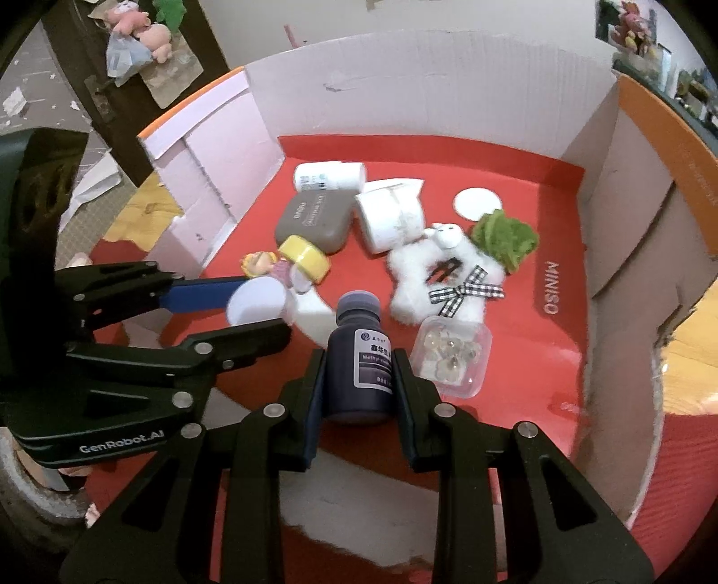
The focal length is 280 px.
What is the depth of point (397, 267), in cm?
14.5
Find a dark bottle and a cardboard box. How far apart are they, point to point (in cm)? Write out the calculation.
Dark bottle: pixel (357, 384), depth ≈ 9.3 cm
Cardboard box: pixel (499, 92), depth ≈ 12.5 cm
Gap in the image plane ≈ 17.9 cm
Depth gap = 12.5 - 9.3 = 3.2 cm
Total distance = sqrt(gap in the image plane^2 + depth gap^2) = sqrt(17.9^2 + 3.2^2) = 18.2 cm
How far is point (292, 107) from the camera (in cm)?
19.2
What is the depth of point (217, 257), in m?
0.198
